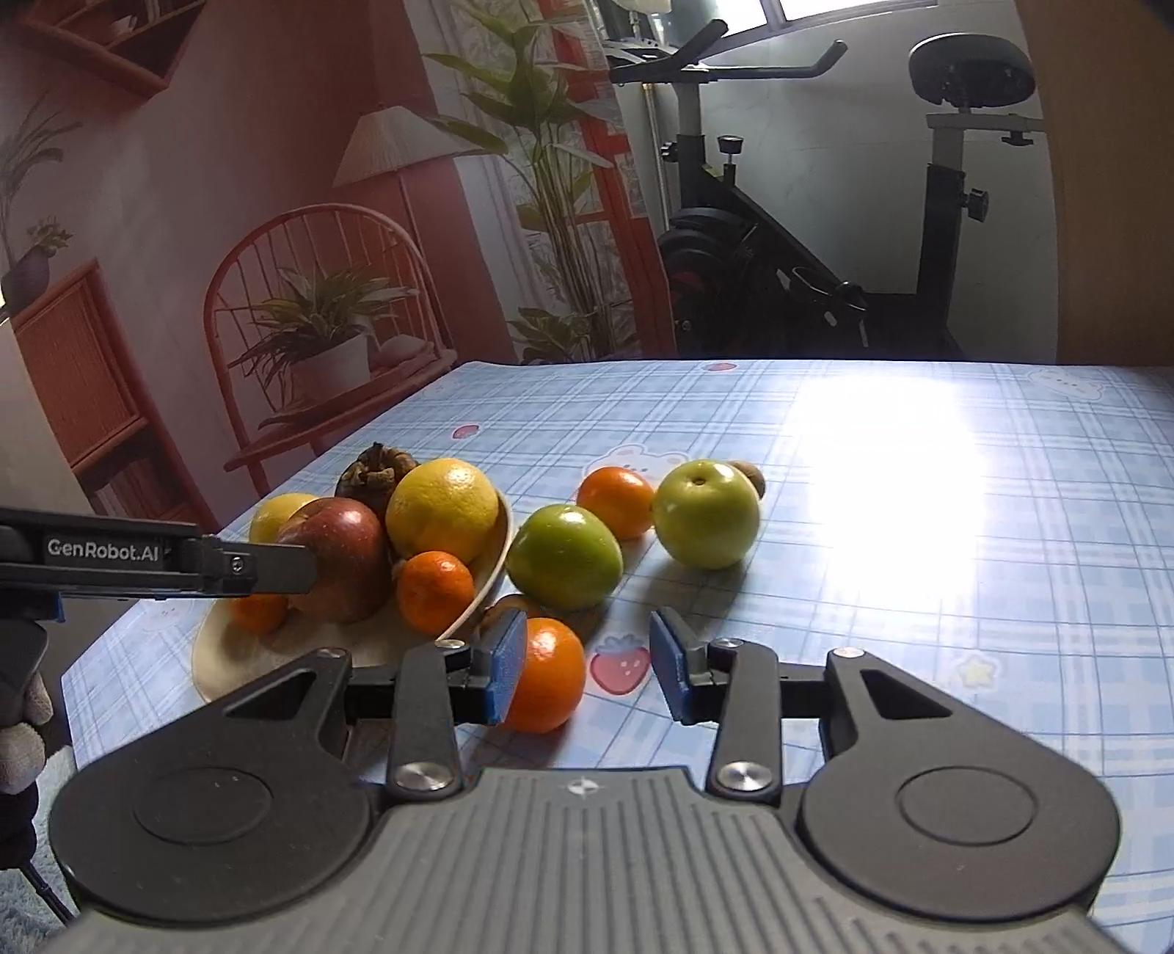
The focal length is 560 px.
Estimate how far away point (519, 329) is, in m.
1.006
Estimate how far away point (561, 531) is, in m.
0.216
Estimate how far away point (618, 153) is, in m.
0.990
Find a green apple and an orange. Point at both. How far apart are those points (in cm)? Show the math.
Green apple: pixel (706, 505), depth ~ 21.4 cm
Orange: pixel (552, 680), depth ~ 17.2 cm
Gap in the image plane ~ 8.1 cm
Depth gap = 21.4 - 17.2 = 4.2 cm
Total distance = sqrt(gap in the image plane**2 + depth gap**2) = sqrt(8.1**2 + 4.2**2) = 9.1 cm
